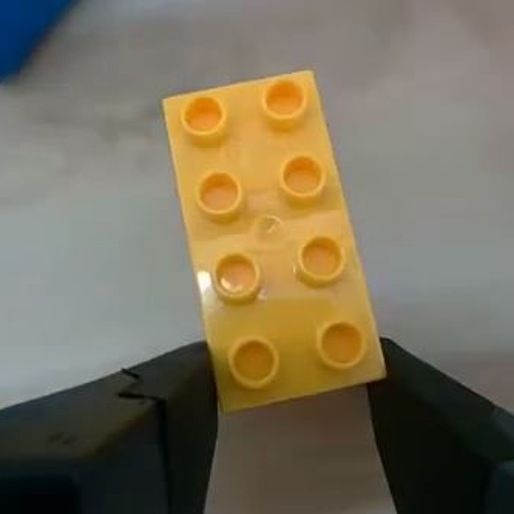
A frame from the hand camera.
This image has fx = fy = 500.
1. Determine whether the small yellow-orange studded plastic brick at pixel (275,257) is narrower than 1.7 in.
yes
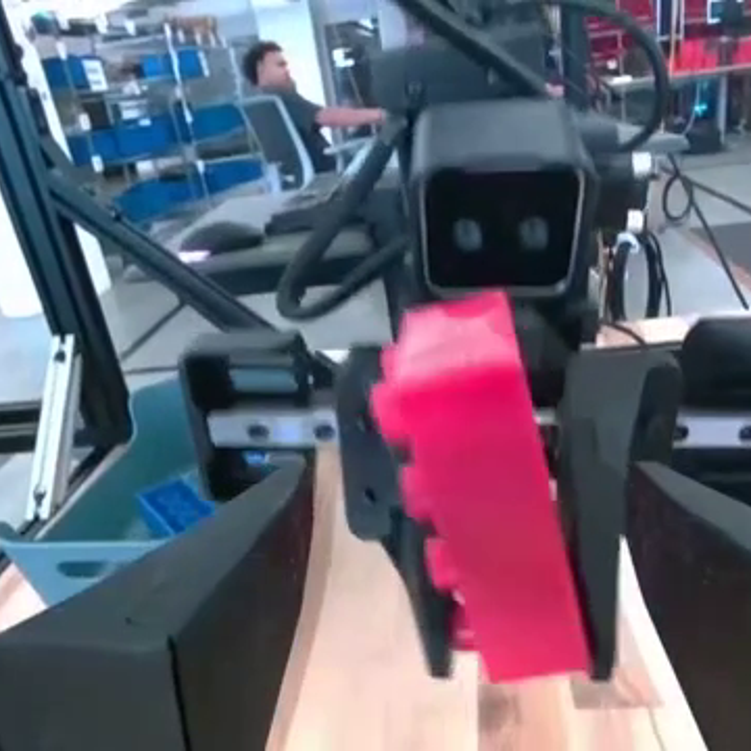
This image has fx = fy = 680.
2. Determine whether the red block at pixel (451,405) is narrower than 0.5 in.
no
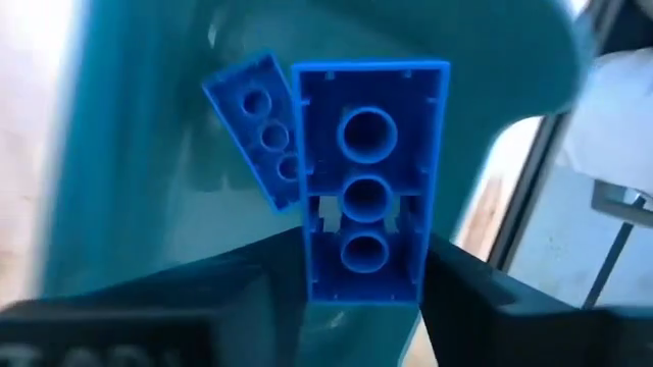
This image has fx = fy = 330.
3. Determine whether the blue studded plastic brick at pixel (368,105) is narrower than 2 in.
yes
